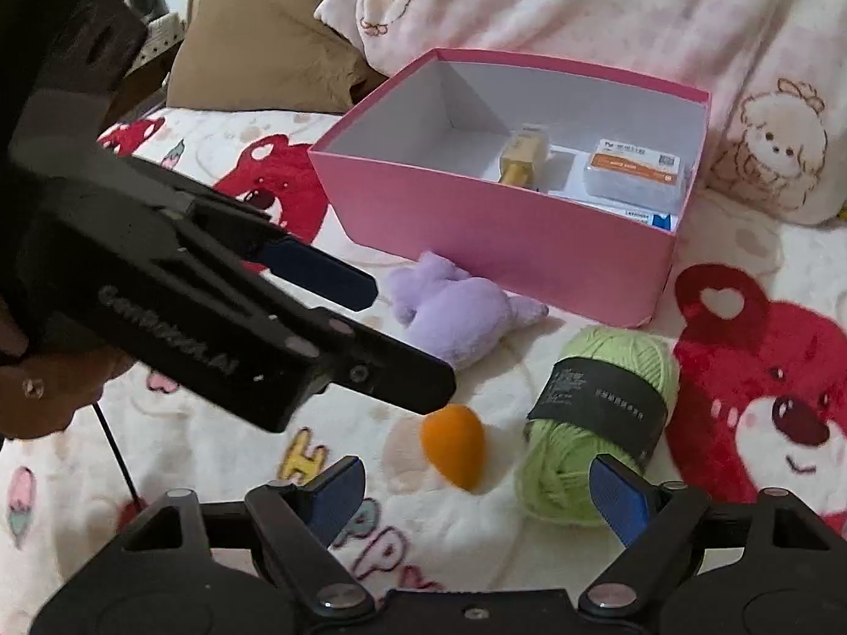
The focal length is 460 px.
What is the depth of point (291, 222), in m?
0.441
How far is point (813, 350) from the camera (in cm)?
28.5
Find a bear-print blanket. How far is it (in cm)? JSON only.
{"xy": [789, 402], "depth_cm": 26.8}
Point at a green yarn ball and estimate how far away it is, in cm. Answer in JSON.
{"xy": [598, 408], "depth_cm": 22.5}
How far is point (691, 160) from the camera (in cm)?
37.3
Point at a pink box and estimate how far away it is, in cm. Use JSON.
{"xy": [500, 230], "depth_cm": 30.1}
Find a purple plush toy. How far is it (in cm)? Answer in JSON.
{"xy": [457, 316], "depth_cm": 30.7}
